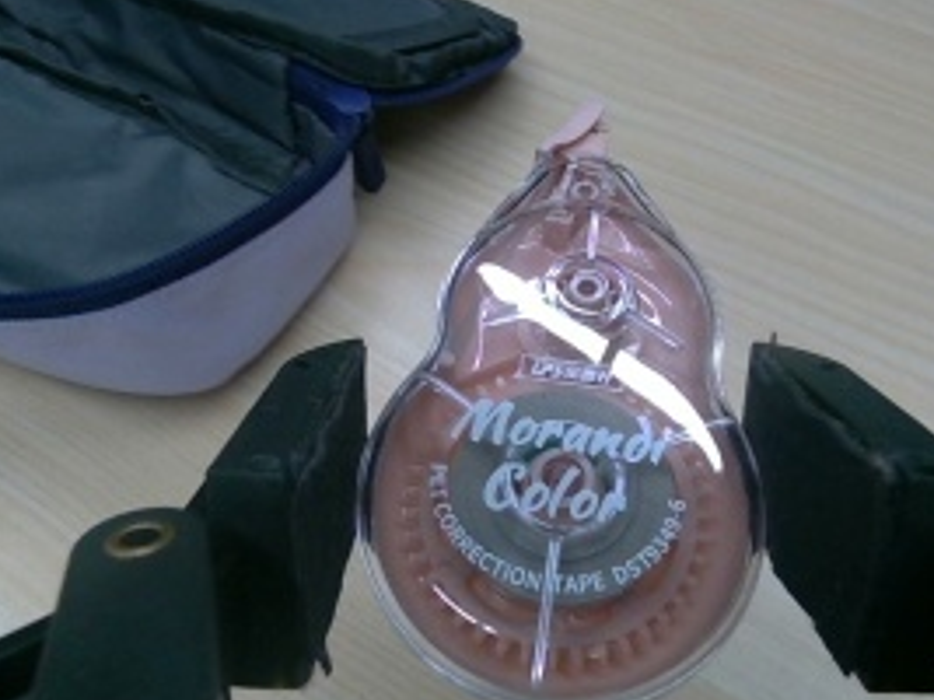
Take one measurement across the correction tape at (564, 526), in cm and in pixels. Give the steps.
True size ≈ 4.2 cm
Edge pixels: (366, 467), (720, 381)
Size in pixels = sqrt((720 - 366)^2 + (467 - 381)^2) = 364 px
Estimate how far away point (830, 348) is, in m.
0.231
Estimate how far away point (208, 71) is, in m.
0.247
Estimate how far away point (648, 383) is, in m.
0.085
